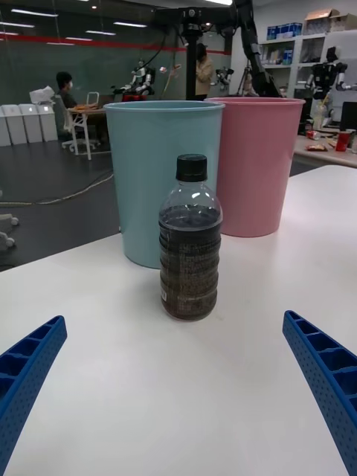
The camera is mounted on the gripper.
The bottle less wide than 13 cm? Yes
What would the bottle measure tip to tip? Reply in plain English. Based on the photo, the length of the bottle is estimated at 18.5 cm.
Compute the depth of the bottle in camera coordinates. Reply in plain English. The bottle is at a depth of 29.0 cm.
